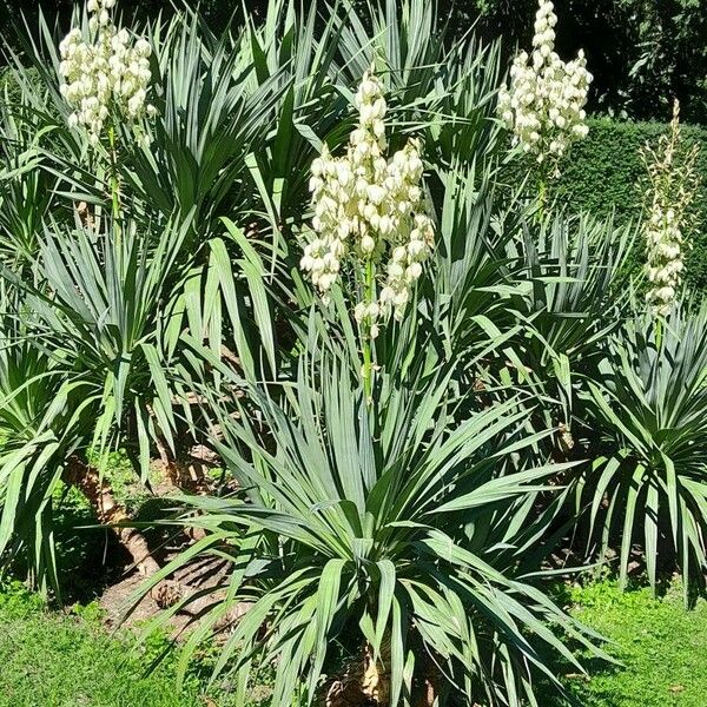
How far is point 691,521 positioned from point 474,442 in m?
1.77

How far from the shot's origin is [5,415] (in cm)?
402

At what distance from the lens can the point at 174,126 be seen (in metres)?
3.84

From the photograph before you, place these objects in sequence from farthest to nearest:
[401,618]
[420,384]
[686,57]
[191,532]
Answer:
[686,57] > [191,532] > [420,384] > [401,618]

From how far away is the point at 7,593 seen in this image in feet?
14.1

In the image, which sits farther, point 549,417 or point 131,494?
point 131,494

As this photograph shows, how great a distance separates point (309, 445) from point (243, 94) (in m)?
1.74

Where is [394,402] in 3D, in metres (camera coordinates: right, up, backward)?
(0.12, -0.14, -3.10)

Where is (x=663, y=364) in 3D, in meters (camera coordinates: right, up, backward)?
(1.33, -0.05, -4.48)

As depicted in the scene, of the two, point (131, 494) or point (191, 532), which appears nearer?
point (191, 532)

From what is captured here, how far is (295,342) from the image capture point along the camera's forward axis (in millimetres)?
4281

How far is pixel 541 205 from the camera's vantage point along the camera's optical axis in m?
4.52

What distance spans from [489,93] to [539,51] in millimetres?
278

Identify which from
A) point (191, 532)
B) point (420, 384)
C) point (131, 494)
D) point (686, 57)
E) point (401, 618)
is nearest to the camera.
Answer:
point (401, 618)

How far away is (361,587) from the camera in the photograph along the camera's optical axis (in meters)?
2.99

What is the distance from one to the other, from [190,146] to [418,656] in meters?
1.99

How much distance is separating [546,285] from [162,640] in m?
2.07

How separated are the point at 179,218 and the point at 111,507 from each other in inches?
48.4

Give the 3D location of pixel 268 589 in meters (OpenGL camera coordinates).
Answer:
(-0.26, -0.72, -3.19)

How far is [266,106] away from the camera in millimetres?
3961

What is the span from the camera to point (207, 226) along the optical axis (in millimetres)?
4012

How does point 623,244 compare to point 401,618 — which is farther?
point 623,244

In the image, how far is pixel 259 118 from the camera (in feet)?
13.0
